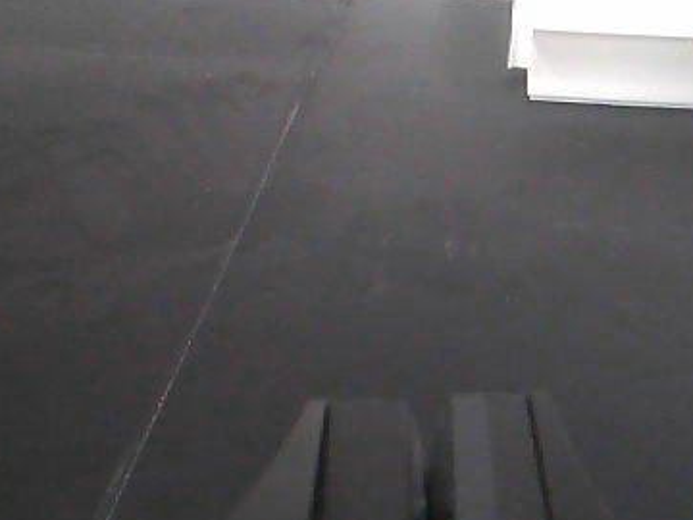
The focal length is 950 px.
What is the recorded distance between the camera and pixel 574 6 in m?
0.511

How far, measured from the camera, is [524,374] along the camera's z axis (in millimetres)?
354

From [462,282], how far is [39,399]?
6.76 inches

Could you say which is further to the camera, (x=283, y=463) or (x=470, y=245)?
(x=470, y=245)

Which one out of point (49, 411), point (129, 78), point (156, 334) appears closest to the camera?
point (49, 411)

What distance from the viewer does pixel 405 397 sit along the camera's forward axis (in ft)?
1.129

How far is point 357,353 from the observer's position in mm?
365

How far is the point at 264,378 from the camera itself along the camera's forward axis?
13.97 inches

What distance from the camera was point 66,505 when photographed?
0.308 meters

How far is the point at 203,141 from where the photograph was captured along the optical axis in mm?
513

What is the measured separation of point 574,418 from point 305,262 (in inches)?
5.57

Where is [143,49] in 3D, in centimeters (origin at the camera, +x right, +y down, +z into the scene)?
(-13.0, -13.7, 62.1)

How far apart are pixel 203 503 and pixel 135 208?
18.7 cm

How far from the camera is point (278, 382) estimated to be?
353 millimetres

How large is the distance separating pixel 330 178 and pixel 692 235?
0.178 metres

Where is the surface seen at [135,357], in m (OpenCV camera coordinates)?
(-0.079, 0.036, 0.367)

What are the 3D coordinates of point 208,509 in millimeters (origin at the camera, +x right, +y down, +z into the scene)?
(-43, 78, 305)

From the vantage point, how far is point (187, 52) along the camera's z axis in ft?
2.029

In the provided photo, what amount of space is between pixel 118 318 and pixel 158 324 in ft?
0.056

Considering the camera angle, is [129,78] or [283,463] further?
[129,78]

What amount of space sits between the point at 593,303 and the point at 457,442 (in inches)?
11.95

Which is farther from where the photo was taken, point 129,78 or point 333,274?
point 129,78

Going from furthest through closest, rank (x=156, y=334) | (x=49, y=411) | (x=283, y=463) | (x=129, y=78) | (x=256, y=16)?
1. (x=256, y=16)
2. (x=129, y=78)
3. (x=156, y=334)
4. (x=49, y=411)
5. (x=283, y=463)
